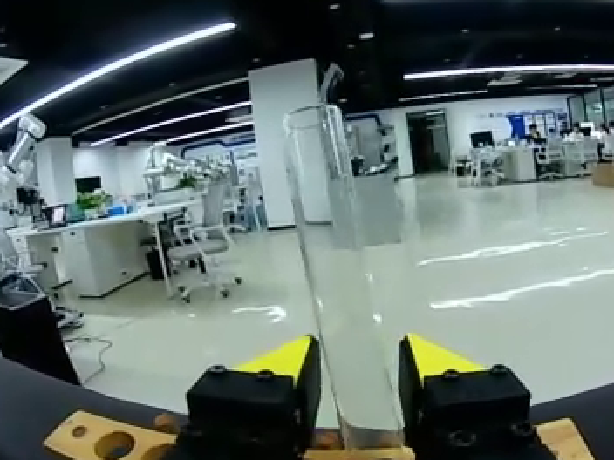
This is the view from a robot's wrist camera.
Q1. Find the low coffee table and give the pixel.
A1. not in view

Q2. Give the pixel coordinates of a tube.
A2. column 337, row 237

